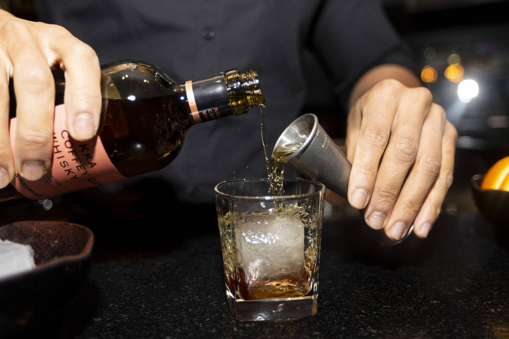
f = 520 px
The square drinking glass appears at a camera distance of 33.9 cm.
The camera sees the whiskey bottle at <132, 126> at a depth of 38.8 cm.
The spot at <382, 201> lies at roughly 40.8 cm from the camera.
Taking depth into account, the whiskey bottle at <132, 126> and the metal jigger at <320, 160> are 14.2 cm apart.
